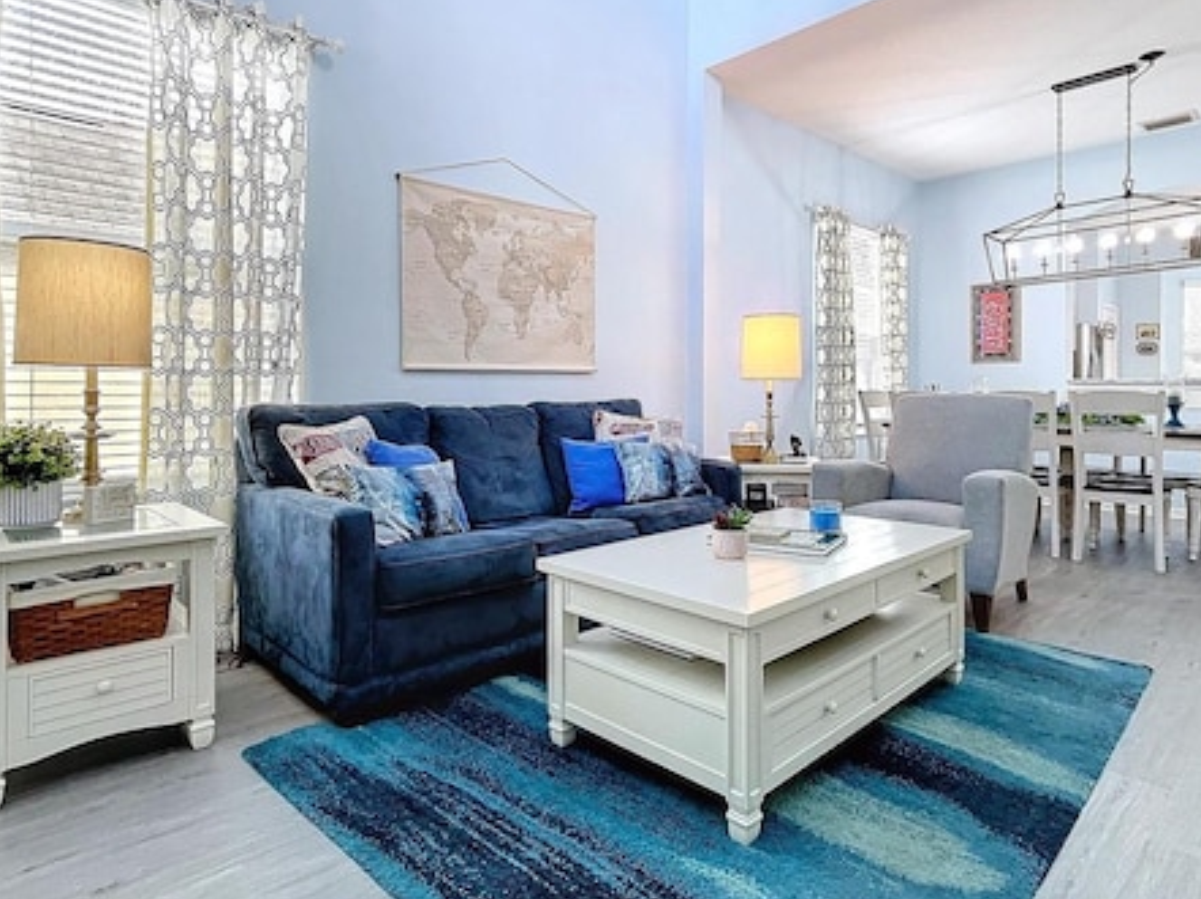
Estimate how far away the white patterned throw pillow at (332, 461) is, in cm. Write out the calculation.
Opposite edges: (277, 438), (376, 438)
Physical size ≈ 33.9 cm
Size in the image = 376 - 277 = 99 px
Focal length ≈ 770 px
Distance from the camera = focal length × physical size / size in the image = 770 × 33.9 / 99 = 263.7 cm
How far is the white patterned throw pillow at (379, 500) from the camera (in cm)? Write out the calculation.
Opposite edges: (345, 463), (413, 541)
Physical size ≈ 34.4 cm
Size in the image = √((413 - 345)² + (541 - 463)²) = 103 px
Distance from the camera = focal length × physical size / size in the image = 770 × 34.4 / 103 = 257.2 cm
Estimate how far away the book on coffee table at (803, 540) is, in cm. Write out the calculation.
Opposite edges: (748, 539), (843, 545)
Physical size ≈ 28.1 cm
Size in the image = √((843 - 748)² + (545 - 539)²) = 95 px
Distance from the camera = focal length × physical size / size in the image = 770 × 28.1 / 95 = 227.8 cm
